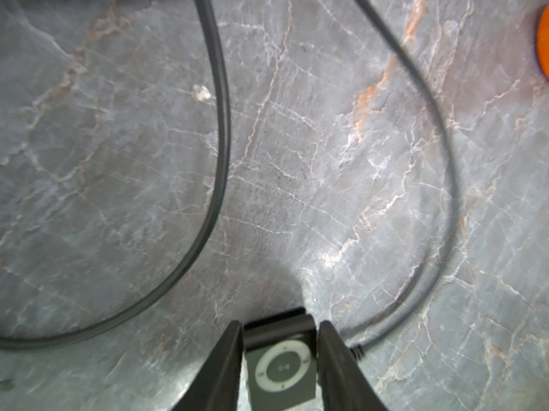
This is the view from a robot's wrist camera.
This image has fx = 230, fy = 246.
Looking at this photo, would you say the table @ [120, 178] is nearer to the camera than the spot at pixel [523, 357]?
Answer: yes
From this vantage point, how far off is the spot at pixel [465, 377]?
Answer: Its depth is about 14.0cm.
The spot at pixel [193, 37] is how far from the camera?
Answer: 9.0cm, roughly.
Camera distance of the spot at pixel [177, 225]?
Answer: Approximately 9.4cm.
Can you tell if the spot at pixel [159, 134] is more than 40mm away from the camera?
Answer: yes
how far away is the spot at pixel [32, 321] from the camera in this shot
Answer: 8.4cm, roughly.
